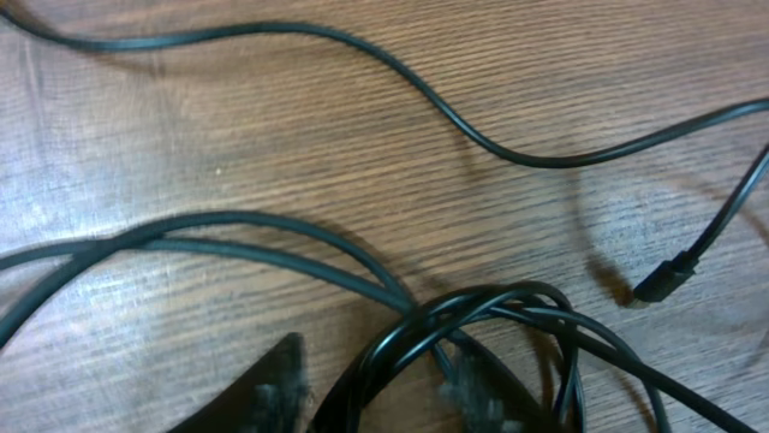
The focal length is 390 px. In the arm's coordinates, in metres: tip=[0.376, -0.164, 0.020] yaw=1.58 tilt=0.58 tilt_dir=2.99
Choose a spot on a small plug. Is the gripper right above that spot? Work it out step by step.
Small plug: pixel (674, 271)
Where the gripper would land: (374, 339)
Error right in the picture ≈ 0.099 m
Error up in the picture ≈ 0.021 m
Picture right, in the arm's axes = (cos(yaw), sin(yaw)) = (cos(1.58), sin(1.58)) = (-0.009, 1.000)
Picture up, in the arm's axes = (-sin(yaw), cos(yaw)) = (-1.000, -0.009)
Move = error right * picture right + error up * picture up = 0.099 * (-0.009, 1.000) + 0.021 * (-1.000, -0.009) = (-0.022, 0.099) m
New position = tip + move = (0.376, -0.164) + (-0.022, 0.099) = (0.354, -0.065) m
Distance to move = sqrt((-0.022)^2 + 0.099^2) = 0.101 m
Lined up (within 0.02 m)? 0.101 >= 0.02, so no
